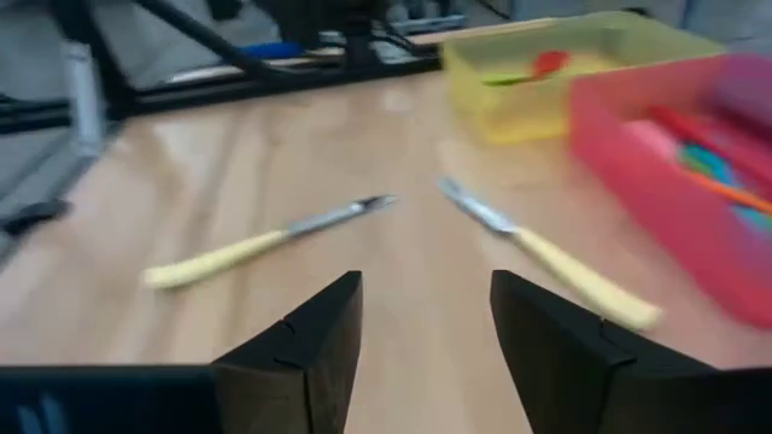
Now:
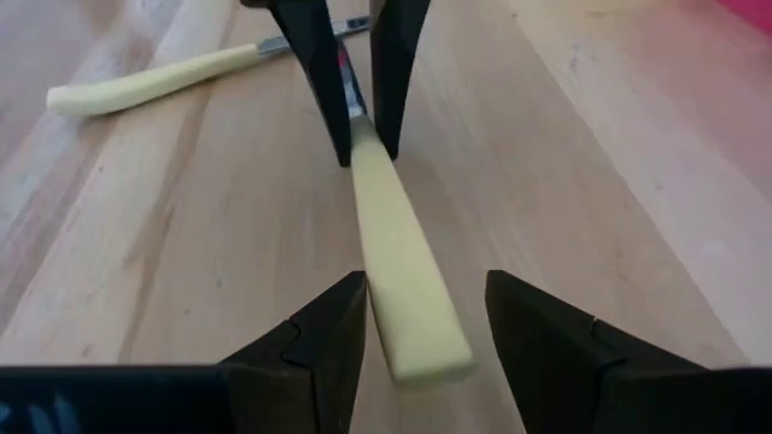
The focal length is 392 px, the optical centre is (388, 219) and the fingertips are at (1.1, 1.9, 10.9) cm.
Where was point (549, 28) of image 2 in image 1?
[478, 199]
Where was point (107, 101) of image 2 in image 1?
[187, 275]
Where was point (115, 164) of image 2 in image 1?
[190, 322]
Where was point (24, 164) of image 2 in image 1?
[127, 327]
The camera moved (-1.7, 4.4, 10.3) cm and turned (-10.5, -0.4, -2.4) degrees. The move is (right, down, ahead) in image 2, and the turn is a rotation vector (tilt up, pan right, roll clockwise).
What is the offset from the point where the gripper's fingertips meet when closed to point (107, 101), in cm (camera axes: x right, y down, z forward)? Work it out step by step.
Same point in image 1: (187, 275)
Lens distortion: small
Without the rotation = (187, 275) rotated by (10.5, 0.4, 2.4) degrees = (191, 194)
Disparity in y = 194 - 101 = 93 px
Pixels from centre = 194 - 219 = -25 px
Depth = (focal length * move down - pixels from centre * move ahead) / disparity = (392 * 4.4 - (-25) * 10.3) / 93 = (1724.8 - (-257.5)) / 93 = 1982.3 / 93 = 21.3 cm
Right of the camera ≈ -15.5 cm
Down from the camera ≈ -6.5 cm
From the fingertips = (right, down, depth) - fingertips = (-15.5, -6.5, 21.3) - (1.1, 1.9, 10.9) = (-16.6, -8.4, 10.4) cm
Between the fingers? no
